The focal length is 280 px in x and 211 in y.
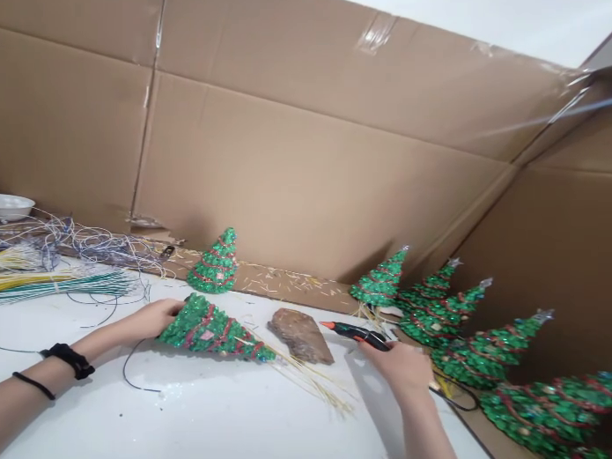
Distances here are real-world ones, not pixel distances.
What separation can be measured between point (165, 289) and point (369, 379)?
0.40m

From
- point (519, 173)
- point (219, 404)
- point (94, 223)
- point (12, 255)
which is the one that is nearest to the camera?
point (219, 404)

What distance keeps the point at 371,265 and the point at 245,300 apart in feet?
1.32

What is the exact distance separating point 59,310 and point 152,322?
0.17m

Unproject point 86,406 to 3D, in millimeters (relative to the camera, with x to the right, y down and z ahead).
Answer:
(-219, 240, 206)

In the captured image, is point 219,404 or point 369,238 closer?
point 219,404

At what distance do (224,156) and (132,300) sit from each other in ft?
1.40

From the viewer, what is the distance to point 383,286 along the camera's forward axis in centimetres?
72.0

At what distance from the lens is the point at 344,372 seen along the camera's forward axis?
435 mm

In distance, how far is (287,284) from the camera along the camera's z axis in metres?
0.67

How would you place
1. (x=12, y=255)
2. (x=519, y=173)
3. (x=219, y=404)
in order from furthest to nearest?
(x=519, y=173), (x=12, y=255), (x=219, y=404)

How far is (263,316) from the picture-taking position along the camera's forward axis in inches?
19.72

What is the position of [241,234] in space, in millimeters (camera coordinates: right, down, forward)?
(-160, 15, 700)

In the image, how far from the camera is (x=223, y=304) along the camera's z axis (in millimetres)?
505

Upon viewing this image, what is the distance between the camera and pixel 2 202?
465 millimetres

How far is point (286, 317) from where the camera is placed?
0.52 metres

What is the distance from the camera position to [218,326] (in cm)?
33.1

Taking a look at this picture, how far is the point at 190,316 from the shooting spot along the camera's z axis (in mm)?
304

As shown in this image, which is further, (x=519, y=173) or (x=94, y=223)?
(x=519, y=173)

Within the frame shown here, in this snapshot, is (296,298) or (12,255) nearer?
(12,255)

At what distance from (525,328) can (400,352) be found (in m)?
0.23

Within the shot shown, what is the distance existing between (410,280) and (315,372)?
50.8 cm

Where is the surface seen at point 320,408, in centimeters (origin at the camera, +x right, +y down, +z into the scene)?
(2.3, 30.8, 34.1)
